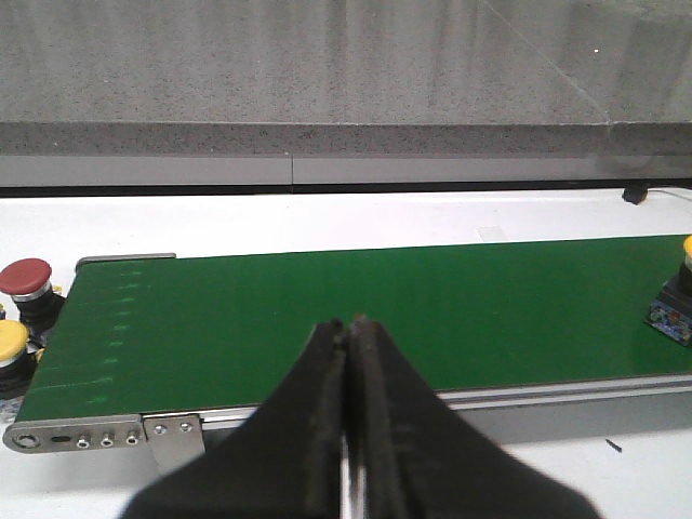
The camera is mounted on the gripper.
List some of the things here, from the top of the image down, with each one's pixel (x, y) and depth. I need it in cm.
black cable connector: [636, 194]; 65.6 cm
black bottle red cap: [25, 276]; 41.1 cm
green metal board: [146, 335]; 37.6 cm
black bottle yellow cap: [13, 335]; 36.8 cm

